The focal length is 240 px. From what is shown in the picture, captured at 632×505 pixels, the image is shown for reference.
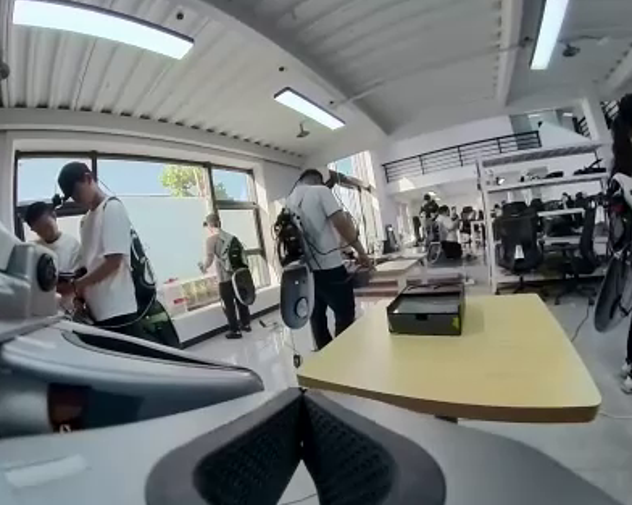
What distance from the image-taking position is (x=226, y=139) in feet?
46.393

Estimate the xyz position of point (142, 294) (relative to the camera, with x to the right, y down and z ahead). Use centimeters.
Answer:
(-444.5, 102.1, 537.8)

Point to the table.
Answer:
[482, 357]

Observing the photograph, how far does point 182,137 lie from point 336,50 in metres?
8.971

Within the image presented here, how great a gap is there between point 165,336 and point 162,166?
10.943m

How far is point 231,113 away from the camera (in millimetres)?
12040

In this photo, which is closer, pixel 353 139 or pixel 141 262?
pixel 141 262

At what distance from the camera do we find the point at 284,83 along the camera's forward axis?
10.454 metres

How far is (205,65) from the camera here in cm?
818.4

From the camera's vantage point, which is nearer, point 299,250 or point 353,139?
point 299,250

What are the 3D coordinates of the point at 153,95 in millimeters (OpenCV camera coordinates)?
(-7250, -7293, 8900)

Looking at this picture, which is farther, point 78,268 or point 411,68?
point 411,68

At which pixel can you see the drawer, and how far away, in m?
(429, 321), 2.838 m

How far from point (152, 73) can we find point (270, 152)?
9935 millimetres

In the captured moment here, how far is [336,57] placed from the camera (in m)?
9.081

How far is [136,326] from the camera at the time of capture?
508.5 centimetres

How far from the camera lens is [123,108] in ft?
29.126

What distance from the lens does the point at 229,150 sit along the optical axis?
14.479m

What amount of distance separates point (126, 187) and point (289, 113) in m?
9.853
